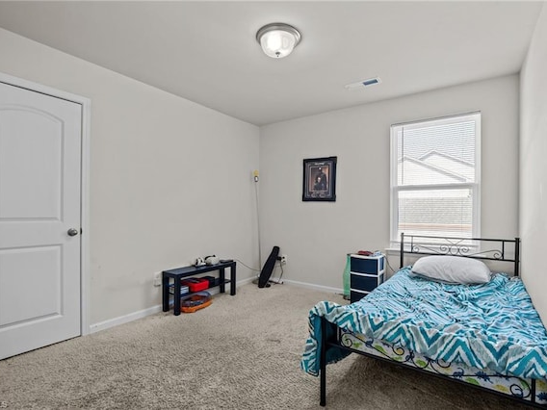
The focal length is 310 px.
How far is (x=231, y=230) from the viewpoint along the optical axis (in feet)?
14.6

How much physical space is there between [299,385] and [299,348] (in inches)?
20.6

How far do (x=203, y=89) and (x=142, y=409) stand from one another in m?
2.99

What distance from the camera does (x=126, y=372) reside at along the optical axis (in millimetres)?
2152

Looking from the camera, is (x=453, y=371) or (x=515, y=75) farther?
(x=515, y=75)

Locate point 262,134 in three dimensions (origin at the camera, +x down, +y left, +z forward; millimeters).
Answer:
(-1139, 178, 4961)

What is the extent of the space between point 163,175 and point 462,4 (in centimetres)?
306

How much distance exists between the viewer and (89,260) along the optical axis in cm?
282

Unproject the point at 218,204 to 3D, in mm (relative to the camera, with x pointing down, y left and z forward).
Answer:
(-8, 759, 4229)

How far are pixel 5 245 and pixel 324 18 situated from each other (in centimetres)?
289

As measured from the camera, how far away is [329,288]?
4228mm

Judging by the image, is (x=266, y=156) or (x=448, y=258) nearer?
(x=448, y=258)

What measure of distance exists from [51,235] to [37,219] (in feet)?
0.55

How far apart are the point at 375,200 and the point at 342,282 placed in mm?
1170

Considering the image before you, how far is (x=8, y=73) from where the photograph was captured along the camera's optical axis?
2357 mm

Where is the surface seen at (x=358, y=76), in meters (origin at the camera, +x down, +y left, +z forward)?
(-1.30, -0.86, 3.11)

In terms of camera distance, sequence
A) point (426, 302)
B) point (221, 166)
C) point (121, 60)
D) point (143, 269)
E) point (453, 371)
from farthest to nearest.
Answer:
point (221, 166)
point (143, 269)
point (121, 60)
point (426, 302)
point (453, 371)

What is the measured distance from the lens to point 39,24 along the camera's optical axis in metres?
2.27

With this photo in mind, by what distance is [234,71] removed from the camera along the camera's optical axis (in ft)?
9.92

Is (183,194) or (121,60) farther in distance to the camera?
(183,194)

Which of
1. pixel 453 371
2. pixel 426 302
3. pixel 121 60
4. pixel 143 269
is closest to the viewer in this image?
pixel 453 371

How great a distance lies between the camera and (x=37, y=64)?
2.51 metres

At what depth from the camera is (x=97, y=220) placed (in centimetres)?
290
